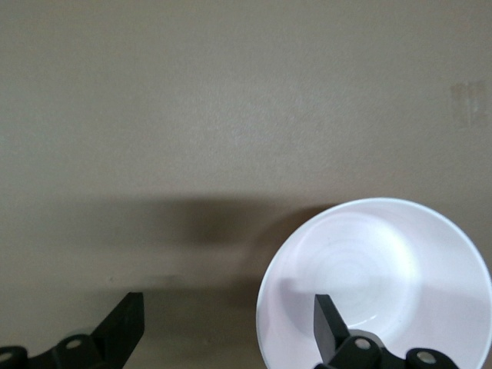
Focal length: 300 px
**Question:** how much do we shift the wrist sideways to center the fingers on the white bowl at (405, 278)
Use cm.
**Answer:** Right: 11.0 centimetres.

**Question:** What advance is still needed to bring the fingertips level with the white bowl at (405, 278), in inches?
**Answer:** 0.9 inches.

